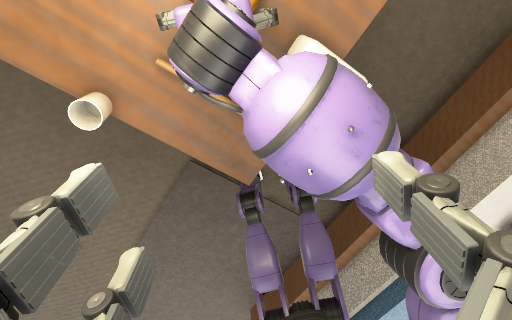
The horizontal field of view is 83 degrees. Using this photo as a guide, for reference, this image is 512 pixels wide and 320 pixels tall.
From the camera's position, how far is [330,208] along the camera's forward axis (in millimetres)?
1744

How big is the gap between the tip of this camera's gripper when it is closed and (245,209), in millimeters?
922

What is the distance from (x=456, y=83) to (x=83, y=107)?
5.269 feet

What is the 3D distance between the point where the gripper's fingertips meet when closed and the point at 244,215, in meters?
0.941

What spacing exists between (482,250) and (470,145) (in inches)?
56.91

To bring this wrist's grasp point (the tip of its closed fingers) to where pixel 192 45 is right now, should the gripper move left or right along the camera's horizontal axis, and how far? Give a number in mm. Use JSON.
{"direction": "left", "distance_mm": 49}

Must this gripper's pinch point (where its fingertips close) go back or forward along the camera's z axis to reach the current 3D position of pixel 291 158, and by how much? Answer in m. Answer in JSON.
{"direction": "forward", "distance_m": 0.101}

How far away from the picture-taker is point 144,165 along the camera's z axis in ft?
4.964

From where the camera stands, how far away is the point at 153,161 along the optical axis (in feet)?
4.942

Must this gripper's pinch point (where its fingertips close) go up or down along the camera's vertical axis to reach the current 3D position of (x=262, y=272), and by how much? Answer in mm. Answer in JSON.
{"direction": "down", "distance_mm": 348}

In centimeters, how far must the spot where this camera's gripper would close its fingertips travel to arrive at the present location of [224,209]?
154.4

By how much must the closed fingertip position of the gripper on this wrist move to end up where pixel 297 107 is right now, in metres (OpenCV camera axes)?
(0.037, -0.062, 0.082)

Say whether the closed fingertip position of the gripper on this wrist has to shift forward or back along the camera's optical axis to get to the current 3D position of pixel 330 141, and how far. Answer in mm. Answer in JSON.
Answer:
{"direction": "forward", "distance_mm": 86}

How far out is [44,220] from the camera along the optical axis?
0.100 m

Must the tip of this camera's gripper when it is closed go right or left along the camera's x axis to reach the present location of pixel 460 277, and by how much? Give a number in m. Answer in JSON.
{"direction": "right", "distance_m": 0.068}

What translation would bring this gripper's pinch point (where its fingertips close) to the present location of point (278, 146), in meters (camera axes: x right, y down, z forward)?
(0.022, -0.031, 0.097)

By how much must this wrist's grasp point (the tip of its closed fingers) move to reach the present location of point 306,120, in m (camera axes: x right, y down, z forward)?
(0.044, -0.051, 0.083)

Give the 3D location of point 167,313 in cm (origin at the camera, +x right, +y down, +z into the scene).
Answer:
(-62.3, 108.1, 205.1)

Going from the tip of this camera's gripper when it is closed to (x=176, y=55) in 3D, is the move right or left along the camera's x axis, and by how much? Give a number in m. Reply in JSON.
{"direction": "left", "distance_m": 0.065}

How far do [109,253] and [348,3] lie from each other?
1.846 m
